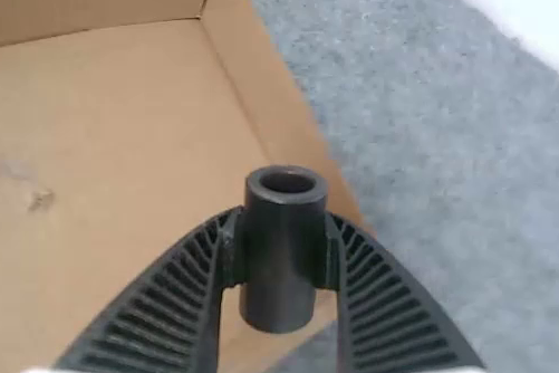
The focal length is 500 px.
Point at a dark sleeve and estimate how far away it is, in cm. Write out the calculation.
Position in the image: (281, 255)
Edges: (284, 165), (284, 333)
Apparent size = 333 − 165 = 168 px
Physical size ≈ 3.9 cm
Depth = focal length × physical size ÷ apparent size = 500 × 3.9 ÷ 168 = 11.6 cm
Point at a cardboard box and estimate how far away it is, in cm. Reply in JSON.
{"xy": [84, 131], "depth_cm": 20.3}
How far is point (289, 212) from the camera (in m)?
0.106
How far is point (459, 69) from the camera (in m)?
0.320
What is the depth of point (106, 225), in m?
0.193
